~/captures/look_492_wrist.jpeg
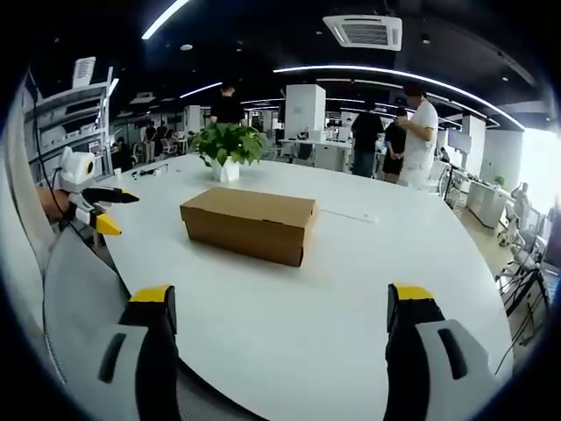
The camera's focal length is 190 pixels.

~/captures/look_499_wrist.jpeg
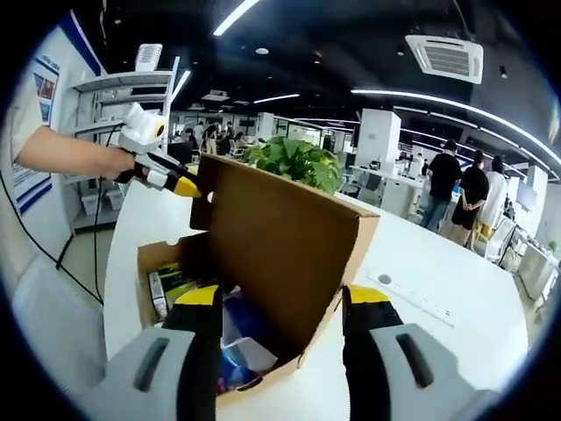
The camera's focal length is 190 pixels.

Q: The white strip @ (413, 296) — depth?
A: About 13 inches.
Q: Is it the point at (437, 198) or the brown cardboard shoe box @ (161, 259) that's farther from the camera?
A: The point at (437, 198).
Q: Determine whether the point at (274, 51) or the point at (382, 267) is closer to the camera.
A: The point at (382, 267).
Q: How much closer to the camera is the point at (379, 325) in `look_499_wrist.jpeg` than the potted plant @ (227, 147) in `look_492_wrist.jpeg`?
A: 29 inches.
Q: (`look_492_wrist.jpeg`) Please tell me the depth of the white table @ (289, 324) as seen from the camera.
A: About 10 inches.
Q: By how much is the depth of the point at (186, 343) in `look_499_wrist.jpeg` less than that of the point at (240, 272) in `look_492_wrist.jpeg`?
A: 12 inches.
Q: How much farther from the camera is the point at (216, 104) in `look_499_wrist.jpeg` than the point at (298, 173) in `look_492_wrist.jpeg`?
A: 183 inches.
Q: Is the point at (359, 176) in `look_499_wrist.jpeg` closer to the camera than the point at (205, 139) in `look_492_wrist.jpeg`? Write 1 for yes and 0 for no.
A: 0
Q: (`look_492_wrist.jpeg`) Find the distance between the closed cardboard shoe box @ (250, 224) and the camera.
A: About 14 inches.
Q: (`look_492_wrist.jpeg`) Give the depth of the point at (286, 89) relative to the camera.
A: About 202 inches.
